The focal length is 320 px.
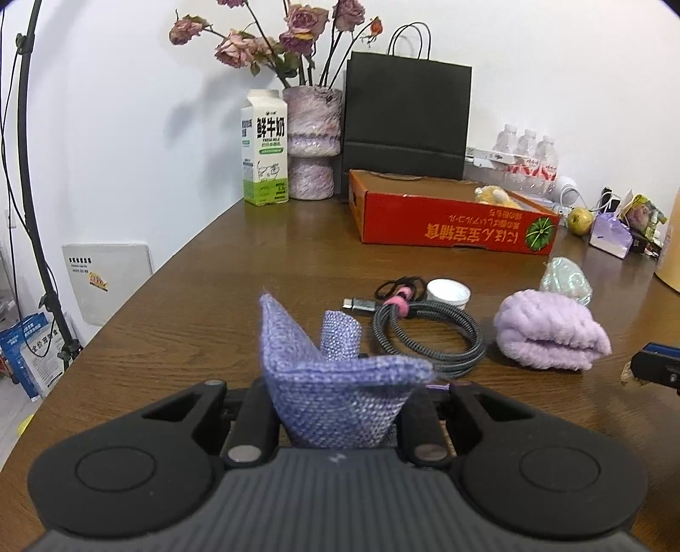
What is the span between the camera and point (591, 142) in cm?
64.6

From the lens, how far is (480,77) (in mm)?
610

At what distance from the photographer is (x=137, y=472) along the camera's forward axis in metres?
0.04

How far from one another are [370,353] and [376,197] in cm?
23.8

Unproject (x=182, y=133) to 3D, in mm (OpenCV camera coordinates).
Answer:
(-408, -392, 688)

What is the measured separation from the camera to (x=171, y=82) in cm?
62.1

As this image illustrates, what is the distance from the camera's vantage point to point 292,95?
0.55 meters

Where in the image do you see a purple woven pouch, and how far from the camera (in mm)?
(327,374), 62 mm

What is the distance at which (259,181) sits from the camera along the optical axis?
586mm

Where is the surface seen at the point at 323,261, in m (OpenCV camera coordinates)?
(-0.018, -0.026, 0.378)

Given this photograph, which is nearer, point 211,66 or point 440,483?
point 440,483

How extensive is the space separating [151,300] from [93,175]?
31.70 inches

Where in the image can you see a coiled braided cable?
[429, 336]

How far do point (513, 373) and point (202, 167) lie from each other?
0.81 metres

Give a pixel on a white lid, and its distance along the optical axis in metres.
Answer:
(448, 293), 0.283 metres

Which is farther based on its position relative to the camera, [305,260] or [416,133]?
[416,133]

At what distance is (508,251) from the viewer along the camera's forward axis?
17.58 inches

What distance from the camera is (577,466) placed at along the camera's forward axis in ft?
0.14

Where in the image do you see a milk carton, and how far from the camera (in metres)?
[264, 149], 0.561 metres

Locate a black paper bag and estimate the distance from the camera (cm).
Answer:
(406, 119), 57.6 cm

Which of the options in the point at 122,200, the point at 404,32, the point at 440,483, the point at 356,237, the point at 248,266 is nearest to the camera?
the point at 440,483

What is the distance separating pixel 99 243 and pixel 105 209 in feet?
0.40
